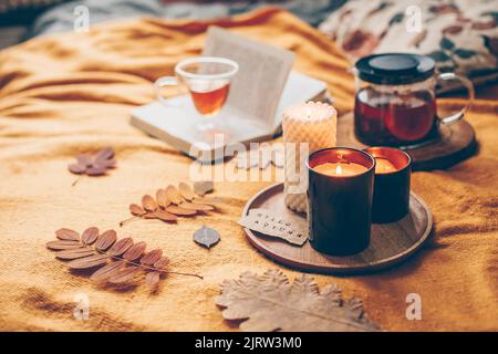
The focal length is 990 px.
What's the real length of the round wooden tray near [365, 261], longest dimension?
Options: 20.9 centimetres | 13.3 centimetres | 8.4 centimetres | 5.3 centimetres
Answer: 20.9 centimetres
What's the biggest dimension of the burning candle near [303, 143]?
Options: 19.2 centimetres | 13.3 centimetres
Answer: 13.3 centimetres
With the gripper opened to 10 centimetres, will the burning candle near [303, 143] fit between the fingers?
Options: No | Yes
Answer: Yes
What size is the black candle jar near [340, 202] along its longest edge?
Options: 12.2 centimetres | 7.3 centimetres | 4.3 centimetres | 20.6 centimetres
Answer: 12.2 centimetres
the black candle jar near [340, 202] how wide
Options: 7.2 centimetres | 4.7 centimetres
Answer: 7.2 centimetres
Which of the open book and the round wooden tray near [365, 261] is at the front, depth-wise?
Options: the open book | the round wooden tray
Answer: the round wooden tray
